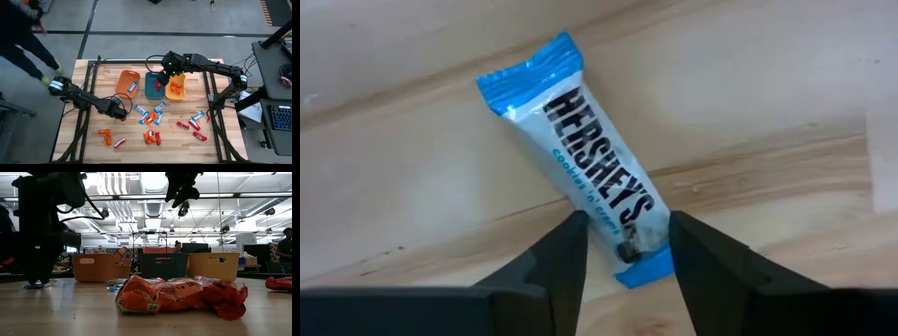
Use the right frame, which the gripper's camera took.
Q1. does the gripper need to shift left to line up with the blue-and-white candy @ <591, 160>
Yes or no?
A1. yes

